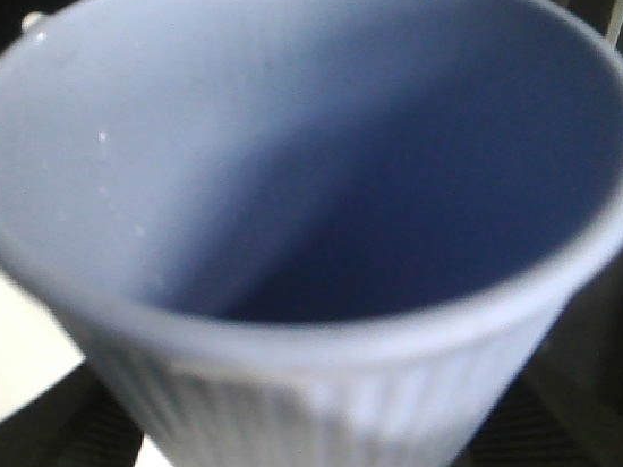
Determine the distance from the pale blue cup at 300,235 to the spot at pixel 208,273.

24 millimeters

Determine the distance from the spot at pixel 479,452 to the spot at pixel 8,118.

96 millimeters

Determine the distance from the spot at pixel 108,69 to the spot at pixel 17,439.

56 millimeters

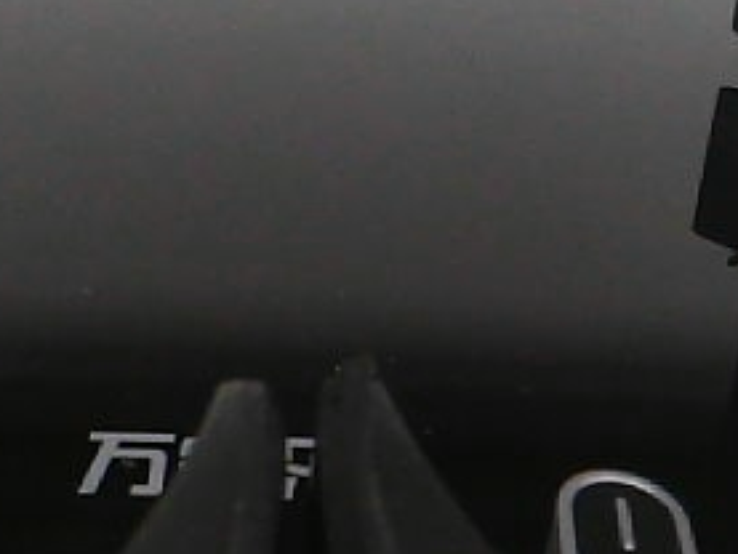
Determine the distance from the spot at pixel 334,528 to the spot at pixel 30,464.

147 millimeters

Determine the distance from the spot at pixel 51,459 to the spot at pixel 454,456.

69 millimeters

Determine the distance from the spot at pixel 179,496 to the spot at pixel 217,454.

7 millimeters

